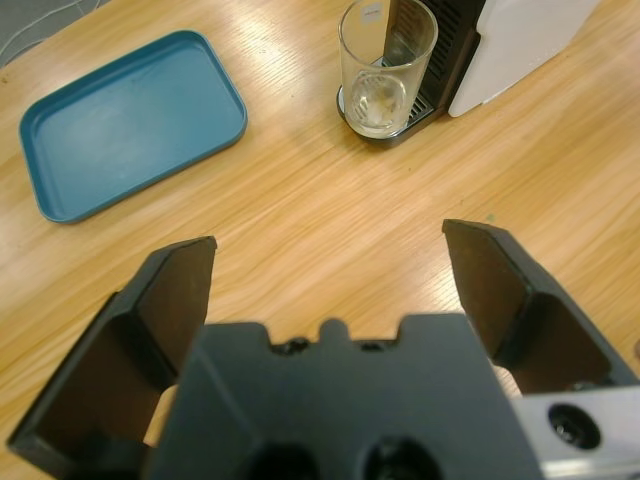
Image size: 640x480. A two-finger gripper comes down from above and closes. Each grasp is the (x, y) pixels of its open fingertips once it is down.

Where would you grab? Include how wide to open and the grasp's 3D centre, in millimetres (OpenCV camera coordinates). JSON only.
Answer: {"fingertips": [[151, 168], [161, 190]], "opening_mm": 30, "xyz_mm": [-179, -84, 312]}

